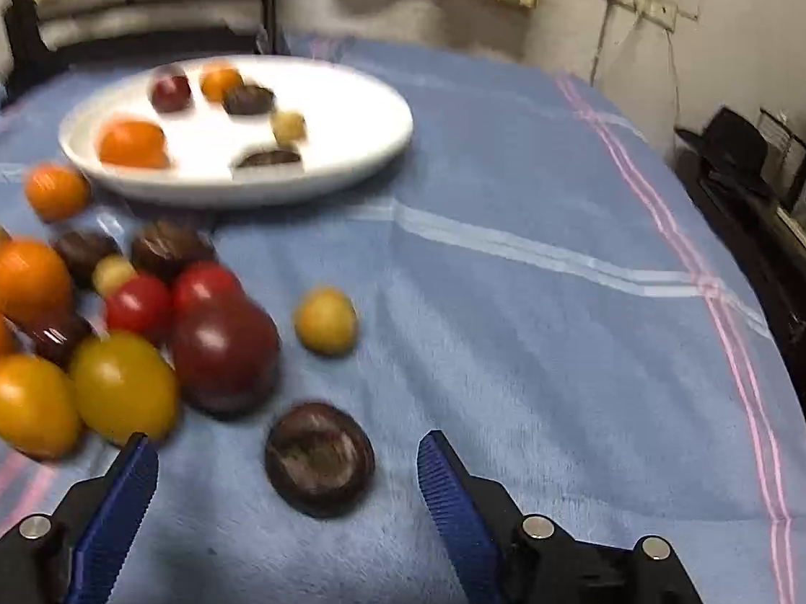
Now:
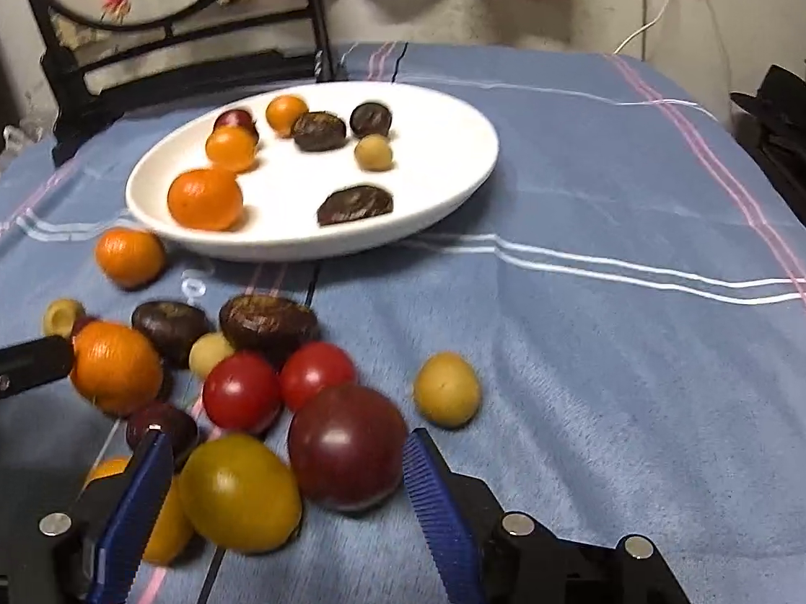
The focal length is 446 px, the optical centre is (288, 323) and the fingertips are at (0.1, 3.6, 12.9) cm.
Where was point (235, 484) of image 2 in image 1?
[118, 374]
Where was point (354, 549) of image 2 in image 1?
[226, 452]
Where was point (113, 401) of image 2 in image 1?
[22, 308]
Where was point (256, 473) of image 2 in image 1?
[138, 366]
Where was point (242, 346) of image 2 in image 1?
[144, 269]
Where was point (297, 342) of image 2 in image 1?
[194, 267]
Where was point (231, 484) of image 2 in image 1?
[114, 374]
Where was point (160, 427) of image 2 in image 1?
[59, 331]
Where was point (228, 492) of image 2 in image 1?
[110, 380]
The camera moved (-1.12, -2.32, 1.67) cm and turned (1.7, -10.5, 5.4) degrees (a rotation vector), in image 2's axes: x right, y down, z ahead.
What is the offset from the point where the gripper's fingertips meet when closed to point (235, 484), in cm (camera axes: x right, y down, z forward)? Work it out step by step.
In image 1: (118, 374)
Lens distortion: small
With the camera's turn undone = (118, 374) rotated by (-1.7, 10.5, -5.4) degrees = (212, 396)
Parallax in y = 396 - 484 = -88 px
Pixels from centre = 396 - 323 = 73 px
Depth = (focal length × move down - pixels from centre × move ahead) / parallax = (446 × (-2.32) - 73 × 1.67) / (-88) = (-1034.72 - 121.91) / (-88) = -1156.63 / (-88) = 13.1 cm
Right of the camera ≈ -1.7 cm
Down from the camera ≈ 5.0 cm
From the fingertips = (right, down, depth) - fingertips = (-1.7, 5.0, 13.1) - (0.1, 3.6, 12.9) = (-1.8, 1.4, 0.2) cm
Would the fingertips close on that exact spot? maybe
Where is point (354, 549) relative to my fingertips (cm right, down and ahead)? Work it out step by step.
In image 1: (226, 452)
Lens distortion: too large to triangulate
Estimated depth ≈ 13.2 cm
Right of the camera ≈ 2.2 cm
Down from the camera ≈ 7.4 cm
From the fingertips = (right, down, depth) - fingertips = (2.2, 7.4, 13.2) - (0.1, 3.6, 12.9) = (2.1, 3.8, 0.3) cm
Would the fingertips close on that exact spot? no
